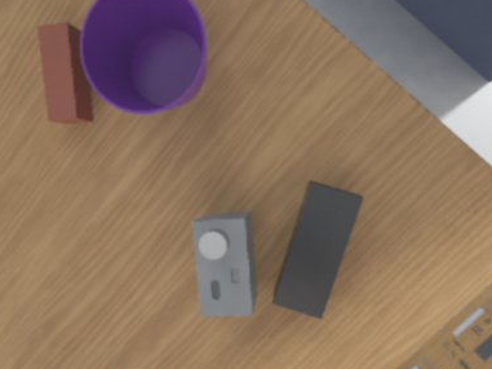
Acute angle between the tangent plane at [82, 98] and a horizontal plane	89 degrees
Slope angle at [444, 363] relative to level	90 degrees
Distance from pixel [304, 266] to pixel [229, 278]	6.0 centimetres
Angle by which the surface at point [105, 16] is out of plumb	11 degrees
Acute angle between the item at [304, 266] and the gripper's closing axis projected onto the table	73 degrees
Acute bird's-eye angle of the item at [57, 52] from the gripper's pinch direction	88 degrees
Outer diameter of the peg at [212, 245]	2.1 centimetres
